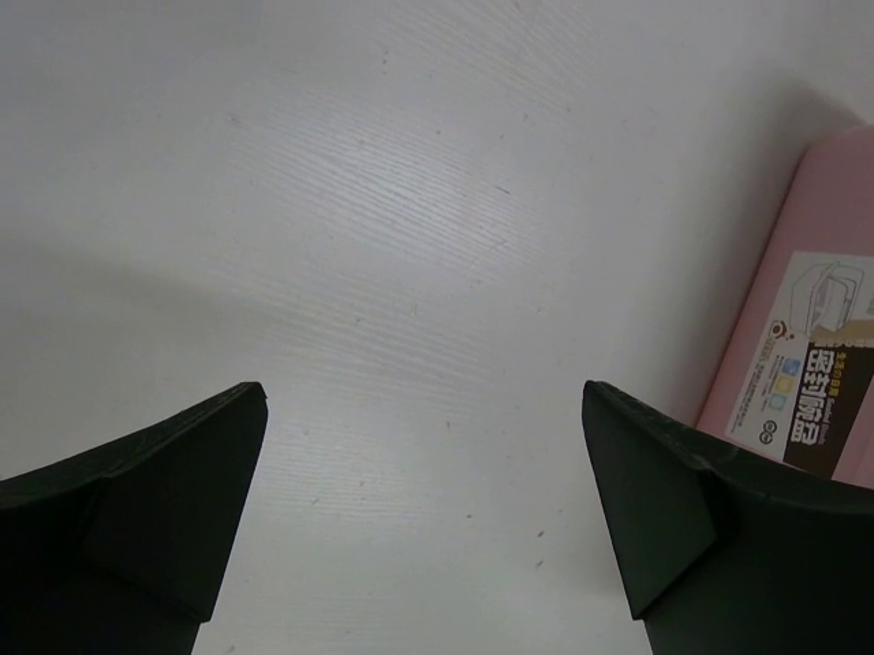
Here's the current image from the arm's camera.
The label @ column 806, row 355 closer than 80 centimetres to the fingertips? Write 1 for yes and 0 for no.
1
